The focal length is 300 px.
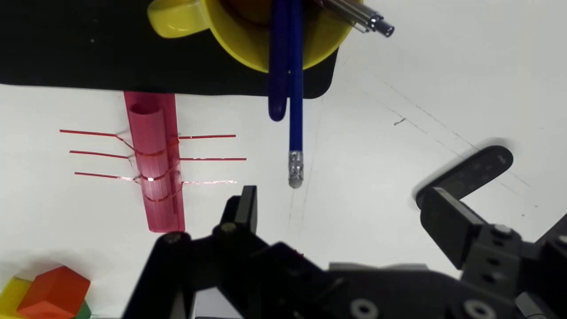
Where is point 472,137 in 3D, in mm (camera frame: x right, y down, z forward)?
(217, -24, 340)

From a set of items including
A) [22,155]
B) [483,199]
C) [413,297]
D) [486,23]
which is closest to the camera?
[413,297]

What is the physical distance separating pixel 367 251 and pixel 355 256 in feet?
0.068

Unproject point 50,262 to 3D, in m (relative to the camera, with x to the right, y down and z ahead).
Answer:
(-0.305, 0.138, 0.405)

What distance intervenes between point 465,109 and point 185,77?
28.1 cm

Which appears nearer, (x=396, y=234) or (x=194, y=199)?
(x=194, y=199)

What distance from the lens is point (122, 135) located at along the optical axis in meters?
0.299

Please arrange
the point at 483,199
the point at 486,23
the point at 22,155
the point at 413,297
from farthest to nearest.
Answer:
the point at 483,199, the point at 22,155, the point at 486,23, the point at 413,297

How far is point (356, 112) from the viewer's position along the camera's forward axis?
307 mm

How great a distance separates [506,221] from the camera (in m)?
0.440

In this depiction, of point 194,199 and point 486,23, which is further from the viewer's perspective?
point 194,199

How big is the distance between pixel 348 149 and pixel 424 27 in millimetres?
135

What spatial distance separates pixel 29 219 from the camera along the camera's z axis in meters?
0.355

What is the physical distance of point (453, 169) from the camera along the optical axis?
0.365m

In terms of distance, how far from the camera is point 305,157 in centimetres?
33.6

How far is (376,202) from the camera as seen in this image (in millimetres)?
391

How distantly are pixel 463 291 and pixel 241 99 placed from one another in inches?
9.56

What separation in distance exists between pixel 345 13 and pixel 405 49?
0.475 ft

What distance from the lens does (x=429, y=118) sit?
12.56 inches

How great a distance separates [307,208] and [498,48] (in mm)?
256

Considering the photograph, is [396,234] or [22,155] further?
[396,234]

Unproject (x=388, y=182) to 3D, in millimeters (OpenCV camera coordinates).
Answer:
(134, 28, 370)

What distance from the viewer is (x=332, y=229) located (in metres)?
0.416
